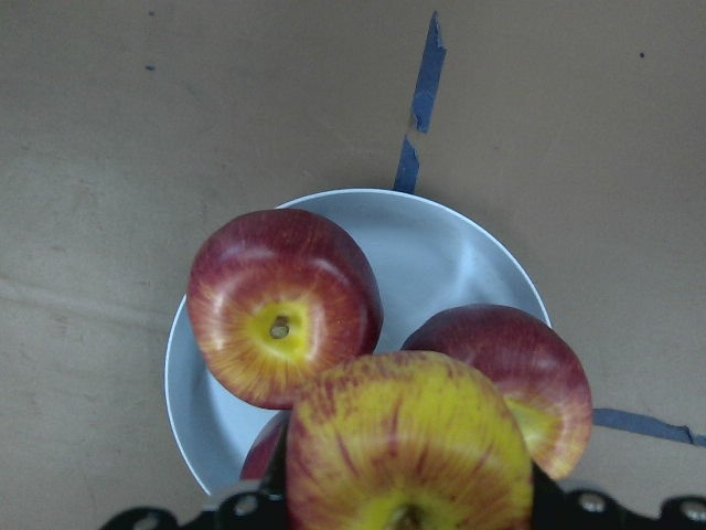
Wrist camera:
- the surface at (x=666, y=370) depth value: 25.9 centimeters
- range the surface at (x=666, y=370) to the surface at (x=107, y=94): 30.4 centimeters
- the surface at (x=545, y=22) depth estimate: 23.5 centimeters
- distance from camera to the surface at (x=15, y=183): 24.5 centimeters
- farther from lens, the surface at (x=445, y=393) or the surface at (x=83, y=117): the surface at (x=83, y=117)
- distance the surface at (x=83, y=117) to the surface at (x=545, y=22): 21.9 centimeters
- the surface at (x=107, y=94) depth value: 23.9 centimeters
